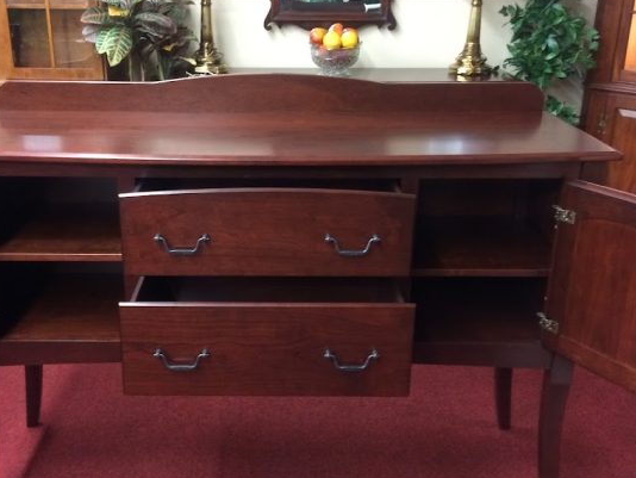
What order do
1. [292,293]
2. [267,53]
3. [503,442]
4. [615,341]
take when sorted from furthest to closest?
[267,53] → [503,442] → [292,293] → [615,341]

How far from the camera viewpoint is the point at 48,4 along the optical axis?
103 inches

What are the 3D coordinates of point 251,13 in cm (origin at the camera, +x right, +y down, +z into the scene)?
(-27, -92, 298)

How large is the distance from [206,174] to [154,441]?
85 cm

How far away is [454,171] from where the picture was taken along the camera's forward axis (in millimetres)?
1289

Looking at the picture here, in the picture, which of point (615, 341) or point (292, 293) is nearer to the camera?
point (615, 341)

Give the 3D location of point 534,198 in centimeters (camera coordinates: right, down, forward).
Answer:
(46, -9, 158)

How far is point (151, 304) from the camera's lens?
1.21 metres

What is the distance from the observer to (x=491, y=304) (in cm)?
158

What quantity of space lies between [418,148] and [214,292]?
1.75 ft

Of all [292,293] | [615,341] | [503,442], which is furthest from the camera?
[503,442]

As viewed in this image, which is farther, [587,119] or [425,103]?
[587,119]

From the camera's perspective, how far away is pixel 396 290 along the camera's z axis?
4.54 feet

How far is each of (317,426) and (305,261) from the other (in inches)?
31.7

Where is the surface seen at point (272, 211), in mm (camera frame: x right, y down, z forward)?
(-77, -45, 1210)

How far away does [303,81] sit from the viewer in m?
1.60

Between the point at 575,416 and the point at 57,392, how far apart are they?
1.43 meters

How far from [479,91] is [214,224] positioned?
729mm

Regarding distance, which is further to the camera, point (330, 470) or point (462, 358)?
point (330, 470)

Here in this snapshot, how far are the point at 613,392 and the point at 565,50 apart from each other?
1.37 meters

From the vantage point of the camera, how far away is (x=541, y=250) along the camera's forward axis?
1.45m

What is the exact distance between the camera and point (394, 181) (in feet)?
4.63

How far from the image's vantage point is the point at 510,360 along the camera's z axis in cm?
145
